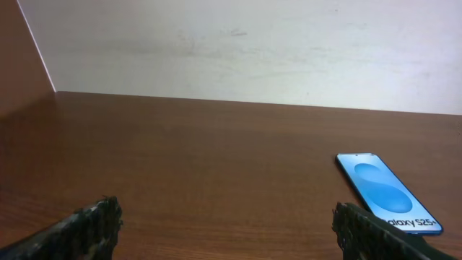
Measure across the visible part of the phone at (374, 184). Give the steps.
Actual size ≈ 15.8 cm
Edge pixels: (346, 154), (420, 234)
Size in pixels = √((420 - 346)² + (234 - 154)²) = 109 px
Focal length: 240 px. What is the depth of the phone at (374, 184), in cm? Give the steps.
Distance = focal length × actual size / size in pixels = 240 × 15.8 / 109 = 34.8 cm
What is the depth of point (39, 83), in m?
0.622
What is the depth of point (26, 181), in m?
0.351
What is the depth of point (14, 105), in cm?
56.3
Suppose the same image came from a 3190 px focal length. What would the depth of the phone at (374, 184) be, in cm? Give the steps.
Distance = focal length × actual size / size in pixels = 3190 × 15.8 / 109 = 462.4 cm
